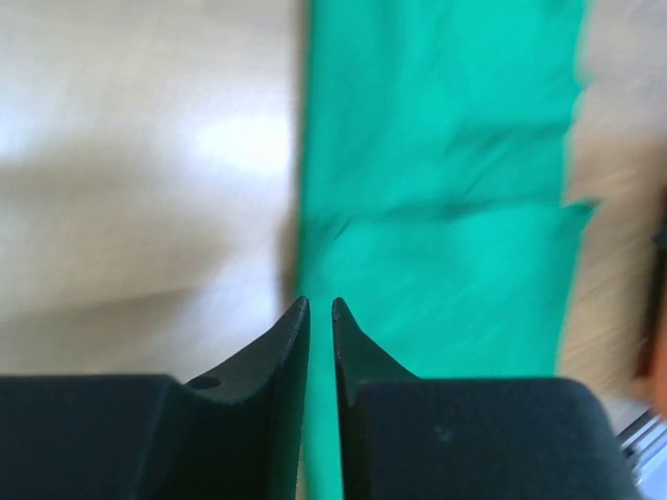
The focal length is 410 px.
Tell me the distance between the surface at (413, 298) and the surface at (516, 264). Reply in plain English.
I get 10.0 centimetres.
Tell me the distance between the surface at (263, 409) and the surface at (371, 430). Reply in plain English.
I get 4.0 centimetres.
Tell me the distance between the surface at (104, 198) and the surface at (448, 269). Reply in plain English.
I get 18.1 centimetres.
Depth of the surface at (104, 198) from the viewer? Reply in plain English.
I'd say 15.1 centimetres.
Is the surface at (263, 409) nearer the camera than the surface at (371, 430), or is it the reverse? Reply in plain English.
Closer: the surface at (371, 430)
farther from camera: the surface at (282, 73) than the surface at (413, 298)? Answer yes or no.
No.
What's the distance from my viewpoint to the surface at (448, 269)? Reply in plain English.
Its depth is about 24.2 centimetres.
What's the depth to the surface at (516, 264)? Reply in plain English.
About 28.4 centimetres.
